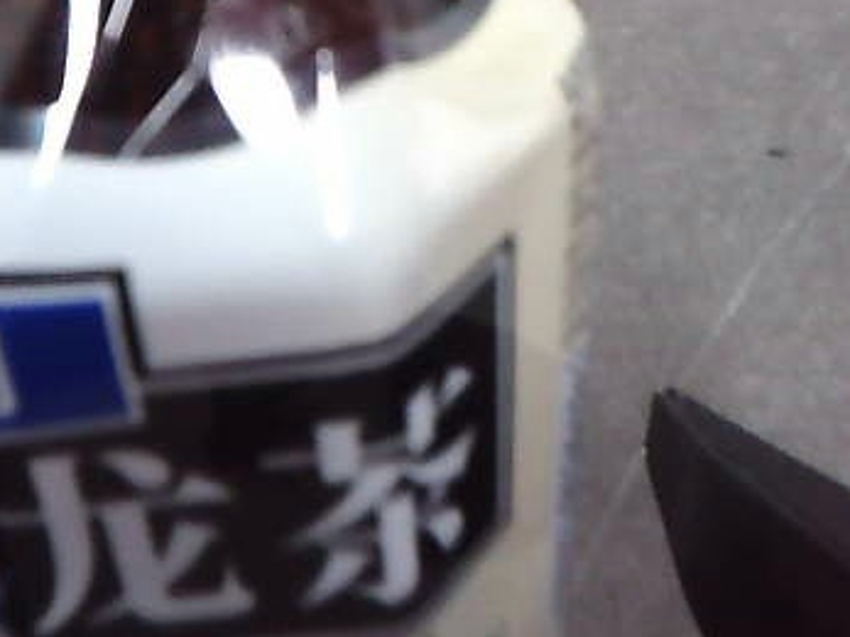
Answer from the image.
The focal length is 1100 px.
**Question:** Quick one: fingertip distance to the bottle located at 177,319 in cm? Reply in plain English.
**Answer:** About 6.7cm straight-line.

